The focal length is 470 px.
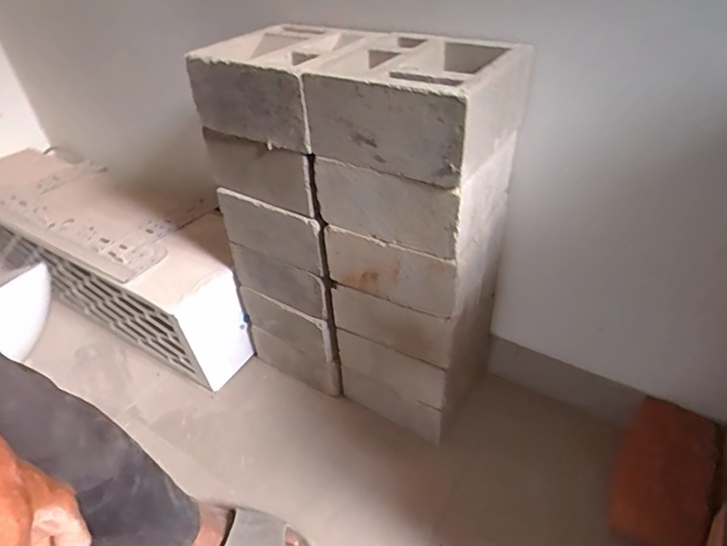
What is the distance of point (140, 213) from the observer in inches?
39.86

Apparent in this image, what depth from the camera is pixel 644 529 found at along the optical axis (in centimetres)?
64.4

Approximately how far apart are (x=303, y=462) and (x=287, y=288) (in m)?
0.292

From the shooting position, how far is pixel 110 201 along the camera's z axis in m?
1.063

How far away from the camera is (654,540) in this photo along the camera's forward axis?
633mm

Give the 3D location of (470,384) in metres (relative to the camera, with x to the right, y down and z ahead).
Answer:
(0.182, 0.189, 0.800)

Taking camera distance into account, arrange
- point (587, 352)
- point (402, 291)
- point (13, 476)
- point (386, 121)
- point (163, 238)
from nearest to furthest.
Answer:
point (13, 476), point (386, 121), point (402, 291), point (587, 352), point (163, 238)

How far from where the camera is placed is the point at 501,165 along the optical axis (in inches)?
23.10

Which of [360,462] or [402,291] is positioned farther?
[360,462]

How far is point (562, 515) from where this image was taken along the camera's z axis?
694mm

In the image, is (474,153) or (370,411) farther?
(370,411)

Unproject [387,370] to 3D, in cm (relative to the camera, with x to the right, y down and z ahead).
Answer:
(3.9, 15.5, 74.9)

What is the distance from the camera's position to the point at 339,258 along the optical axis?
65.9 cm

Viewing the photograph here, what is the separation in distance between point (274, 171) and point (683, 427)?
70.2cm

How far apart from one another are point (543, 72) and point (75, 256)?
862mm

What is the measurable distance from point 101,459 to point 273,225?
14.44 inches

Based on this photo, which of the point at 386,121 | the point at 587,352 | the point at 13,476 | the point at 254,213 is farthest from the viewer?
the point at 587,352

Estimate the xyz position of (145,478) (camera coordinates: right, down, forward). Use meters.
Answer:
(-0.242, 0.228, 0.524)

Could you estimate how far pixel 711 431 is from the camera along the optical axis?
0.682m

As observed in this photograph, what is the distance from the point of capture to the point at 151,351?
95.8cm

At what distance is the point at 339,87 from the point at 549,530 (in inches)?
26.54

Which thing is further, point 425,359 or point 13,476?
point 425,359

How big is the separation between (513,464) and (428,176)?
50.1cm
